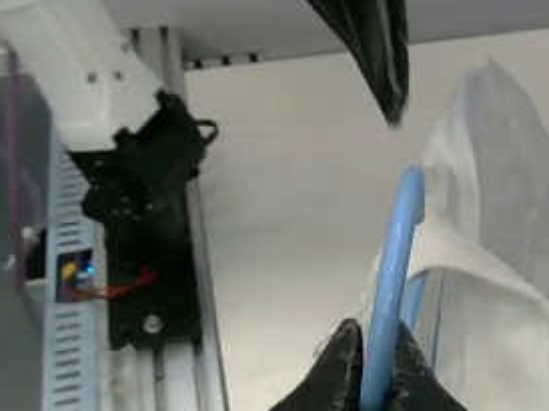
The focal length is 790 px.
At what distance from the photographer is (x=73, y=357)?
0.61 m

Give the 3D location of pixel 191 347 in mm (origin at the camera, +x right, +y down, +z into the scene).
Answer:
(-62, 109, 612)

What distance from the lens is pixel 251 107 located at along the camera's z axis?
79.5 centimetres

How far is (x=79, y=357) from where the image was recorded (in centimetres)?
61.4

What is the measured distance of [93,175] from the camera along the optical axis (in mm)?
571

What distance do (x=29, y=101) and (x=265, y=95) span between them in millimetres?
230

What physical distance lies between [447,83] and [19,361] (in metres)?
0.48

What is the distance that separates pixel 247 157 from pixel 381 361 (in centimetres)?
63.6

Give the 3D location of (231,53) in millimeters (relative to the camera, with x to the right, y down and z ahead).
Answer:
(-46, -172, 915)

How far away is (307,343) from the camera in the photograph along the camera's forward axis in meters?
0.61

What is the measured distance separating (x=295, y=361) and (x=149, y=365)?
0.357 feet

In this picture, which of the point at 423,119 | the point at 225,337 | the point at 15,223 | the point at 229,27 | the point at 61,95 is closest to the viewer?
the point at 61,95

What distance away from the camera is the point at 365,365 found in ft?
0.39

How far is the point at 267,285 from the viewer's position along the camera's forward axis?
64.9 centimetres

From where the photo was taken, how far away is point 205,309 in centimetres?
63.2

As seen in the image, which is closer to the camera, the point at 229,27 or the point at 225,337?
the point at 225,337

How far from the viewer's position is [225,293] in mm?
647

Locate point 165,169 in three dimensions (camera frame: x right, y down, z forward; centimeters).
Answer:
(-7.5, -2.5, 57.1)

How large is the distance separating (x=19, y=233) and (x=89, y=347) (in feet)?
0.42

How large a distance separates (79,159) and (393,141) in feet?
1.02

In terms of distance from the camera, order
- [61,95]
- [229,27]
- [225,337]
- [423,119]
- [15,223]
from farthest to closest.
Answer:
1. [229,27]
2. [423,119]
3. [15,223]
4. [225,337]
5. [61,95]
